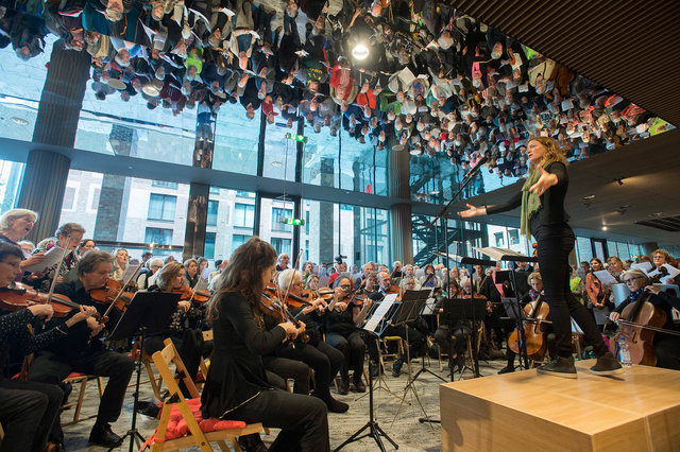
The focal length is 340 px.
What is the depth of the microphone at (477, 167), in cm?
275.2
